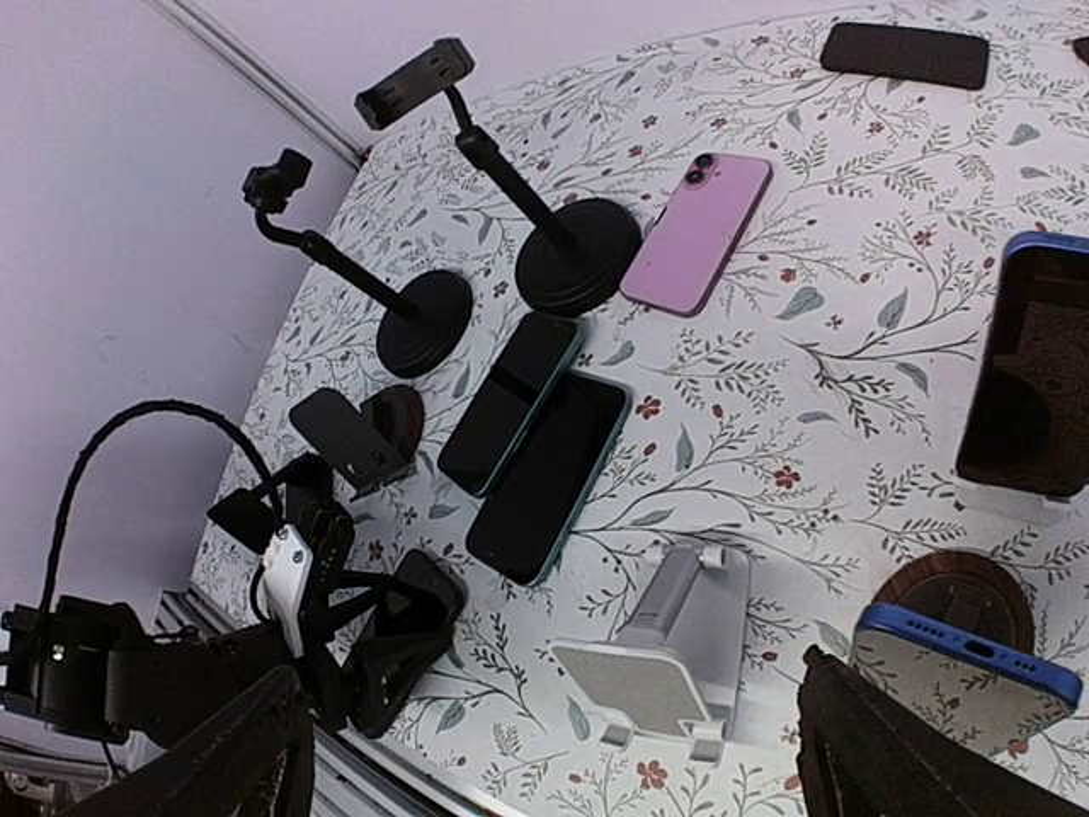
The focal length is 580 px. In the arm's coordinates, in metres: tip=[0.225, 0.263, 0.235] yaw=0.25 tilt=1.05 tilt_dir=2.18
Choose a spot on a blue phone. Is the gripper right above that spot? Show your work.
Blue phone: pixel (984, 693)
Spot straight below the gripper: (784, 681)
Gap right in the image: about 0.083 m
Gap up in the image: about -0.016 m
Image right, in the arm's axes = (cos(yaw), sin(yaw)) = (cos(0.25), sin(0.25)) = (0.969, 0.247)
Image up, in the arm's axes = (-sin(yaw), cos(yaw)) = (-0.247, 0.969)
Move = gap right * image right + gap up * image up = 0.083 * (0.969, 0.247) + (-0.016) * (-0.247, 0.969) = (0.084, 0.005) m
Target = tip + move = (0.225, 0.263) + (0.084, 0.005) = (0.309, 0.268) m
Distance to move = sqrt(0.084^2 + 0.005^2) = 0.084 m
Lined up (within 0.02 m)? 0.084 >= 0.02, so no
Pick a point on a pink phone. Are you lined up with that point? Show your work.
Pink phone: pixel (674, 271)
Spot straight below the gripper: (784, 681)
Gap right in the image: about -0.024 m
Gap up in the image: about 0.277 m
Image right, in the arm's axes = (cos(yaw), sin(yaw)) = (cos(0.25), sin(0.25)) = (0.969, 0.247)
Image up, in the arm's axes = (-sin(yaw), cos(yaw)) = (-0.247, 0.969)
Move = gap right * image right + gap up * image up = -0.024 * (0.969, 0.247) + 0.277 * (-0.247, 0.969) = (-0.092, 0.262) m
Target = tip + move = (0.225, 0.263) + (-0.092, 0.262) = (0.133, 0.525) m
Distance to move = sqrt((-0.092)^2 + 0.262^2) = 0.278 m
Lined up (within 0.02 m)? 0.278 >= 0.02, so no
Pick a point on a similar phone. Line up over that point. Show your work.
Similar phone: pixel (538, 353)
Spot straight below the gripper: (784, 681)
Gap right in the image: about -0.137 m
Gap up in the image: about 0.244 m
Image right, in the arm's axes = (cos(yaw), sin(yaw)) = (cos(0.25), sin(0.25)) = (0.969, 0.247)
Image up, in the arm's axes = (-sin(yaw), cos(yaw)) = (-0.247, 0.969)
Move = gap right * image right + gap up * image up = -0.137 * (0.969, 0.247) + 0.244 * (-0.247, 0.969) = (-0.193, 0.203) m
Target = tip + move = (0.225, 0.263) + (-0.193, 0.203) = (0.032, 0.466) m
Distance to move = sqrt((-0.193)^2 + 0.203^2) = 0.280 m
Lined up already (within 0.02 m)? 0.280 >= 0.02, so no
